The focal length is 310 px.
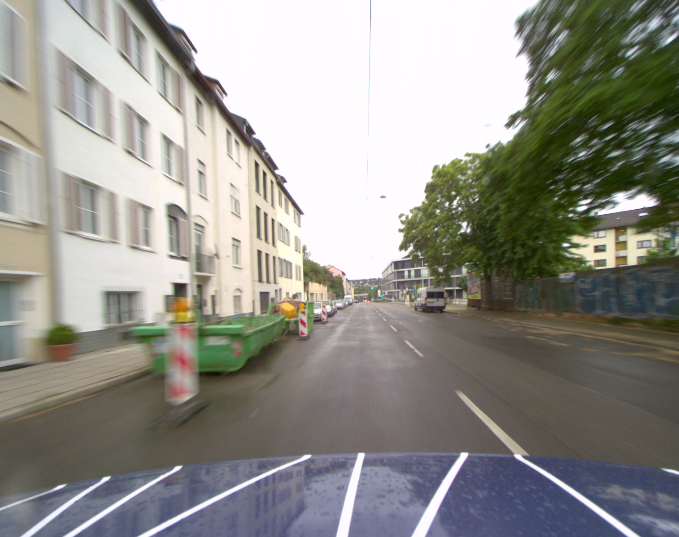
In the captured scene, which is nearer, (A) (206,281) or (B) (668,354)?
(B) (668,354)

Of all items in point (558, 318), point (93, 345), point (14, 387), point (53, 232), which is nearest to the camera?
point (14, 387)

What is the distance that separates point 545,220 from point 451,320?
8.57 meters

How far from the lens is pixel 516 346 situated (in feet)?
31.2

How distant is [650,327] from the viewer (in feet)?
33.5

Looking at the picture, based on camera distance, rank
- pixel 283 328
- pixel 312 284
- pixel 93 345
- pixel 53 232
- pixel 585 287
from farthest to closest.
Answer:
pixel 312 284
pixel 585 287
pixel 283 328
pixel 93 345
pixel 53 232

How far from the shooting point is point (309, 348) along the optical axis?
1032 cm

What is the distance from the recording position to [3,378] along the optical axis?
6906 millimetres

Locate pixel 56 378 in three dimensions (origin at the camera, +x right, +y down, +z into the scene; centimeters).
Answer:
(-607, 241, 686)

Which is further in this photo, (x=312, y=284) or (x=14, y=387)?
(x=312, y=284)

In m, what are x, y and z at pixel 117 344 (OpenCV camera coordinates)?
(-7.14, 2.51, 10.26)

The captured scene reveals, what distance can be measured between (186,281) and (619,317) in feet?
60.7

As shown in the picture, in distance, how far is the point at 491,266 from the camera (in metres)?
21.2

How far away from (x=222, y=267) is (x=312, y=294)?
31.1m

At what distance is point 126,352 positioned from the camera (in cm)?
997

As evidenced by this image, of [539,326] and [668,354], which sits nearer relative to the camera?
[668,354]

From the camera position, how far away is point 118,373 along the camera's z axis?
285 inches

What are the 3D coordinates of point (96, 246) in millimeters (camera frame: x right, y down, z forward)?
(-7314, -611, 9970)

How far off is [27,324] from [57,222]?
2734 mm

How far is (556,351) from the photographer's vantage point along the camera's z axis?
833 centimetres

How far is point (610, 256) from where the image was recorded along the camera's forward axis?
2131 inches

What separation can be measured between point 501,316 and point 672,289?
11.6m

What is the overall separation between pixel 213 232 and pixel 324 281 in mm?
39811
